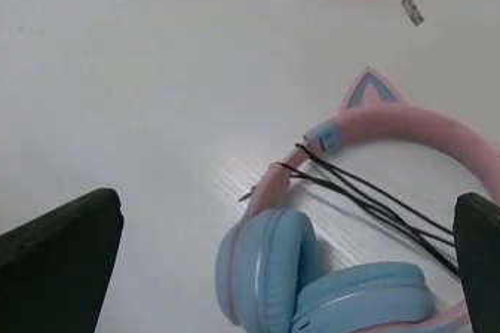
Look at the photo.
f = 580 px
Operator: If the earcup at (272,263) had been mistakenly moved to exactly where the pink-and-blue cat-ear headphones at (364,320) is, which way would it need to go back in the image, left or right?
Robot: left
Operator: A horizontal line sweeps up the photo from the bottom edge. Which of the earcup at (272,263) or the pink-and-blue cat-ear headphones at (364,320) does it touch first?
Robot: the pink-and-blue cat-ear headphones
Operator: If this image were projected onto a see-through screen, is the pink-and-blue cat-ear headphones at (364,320) on the right or left for viewers on the projector's side?
Robot: right
